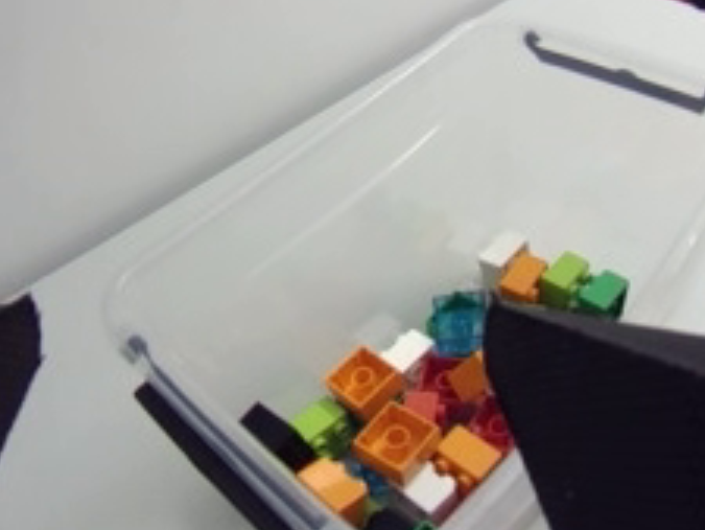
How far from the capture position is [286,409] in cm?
40.2

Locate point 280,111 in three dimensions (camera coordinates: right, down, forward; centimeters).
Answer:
(-6.9, -14.7, 66.9)

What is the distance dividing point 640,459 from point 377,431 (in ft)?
0.996

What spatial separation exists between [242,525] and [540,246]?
10.99 inches

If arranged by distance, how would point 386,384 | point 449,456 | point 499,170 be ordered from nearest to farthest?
point 449,456, point 386,384, point 499,170

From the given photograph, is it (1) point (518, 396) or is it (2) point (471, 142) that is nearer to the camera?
(1) point (518, 396)

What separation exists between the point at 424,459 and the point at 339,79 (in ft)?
1.438

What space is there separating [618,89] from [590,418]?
32.6 centimetres

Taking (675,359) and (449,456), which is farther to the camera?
(449,456)

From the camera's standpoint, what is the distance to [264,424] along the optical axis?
365 mm

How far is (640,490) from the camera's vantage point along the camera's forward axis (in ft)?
0.241

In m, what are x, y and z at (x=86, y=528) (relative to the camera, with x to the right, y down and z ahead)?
(-0.159, 0.171, 0.404)

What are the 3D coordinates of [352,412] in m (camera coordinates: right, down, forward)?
(0.001, 0.085, 0.403)

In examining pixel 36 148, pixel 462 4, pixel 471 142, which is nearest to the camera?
pixel 471 142

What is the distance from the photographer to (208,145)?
2.085ft

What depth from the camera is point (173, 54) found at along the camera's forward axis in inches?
22.25

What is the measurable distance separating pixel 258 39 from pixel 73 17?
177 millimetres

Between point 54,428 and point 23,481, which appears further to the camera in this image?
point 54,428

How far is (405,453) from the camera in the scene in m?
0.368

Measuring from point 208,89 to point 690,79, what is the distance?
416 mm

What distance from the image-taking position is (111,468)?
434 millimetres

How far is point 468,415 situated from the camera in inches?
15.77

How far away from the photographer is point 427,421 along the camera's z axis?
1.186 feet
